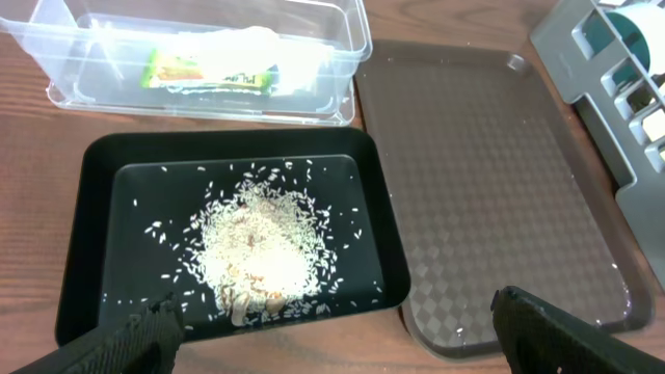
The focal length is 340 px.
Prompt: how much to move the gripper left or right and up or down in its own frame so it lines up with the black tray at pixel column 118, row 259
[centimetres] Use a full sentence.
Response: The alignment correction needed for the black tray at pixel column 118, row 259 in the end effector's frame is 18.7 cm to the left and 11.2 cm down.

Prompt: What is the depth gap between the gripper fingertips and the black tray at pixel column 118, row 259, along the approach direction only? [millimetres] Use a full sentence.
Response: The axial distance from the jaws to the black tray at pixel column 118, row 259 is 162 mm.

